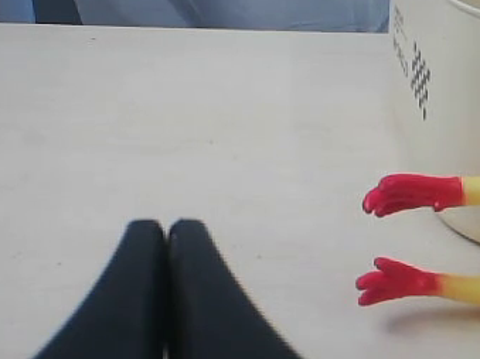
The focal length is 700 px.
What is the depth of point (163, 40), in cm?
67.7
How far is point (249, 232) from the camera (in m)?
0.423
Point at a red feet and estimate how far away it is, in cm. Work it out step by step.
Location: (394, 280)
Edge pixels: (357, 284), (428, 272)
Size in the image = sqrt((428 - 357)^2 + (284 - 272)^2) = 72 px
Actual size ≈ 3.7 cm
Distance from the camera = focal length * actual size / size in the image = 700 * 3.7 / 72 = 36.0 cm
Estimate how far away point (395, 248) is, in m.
0.407
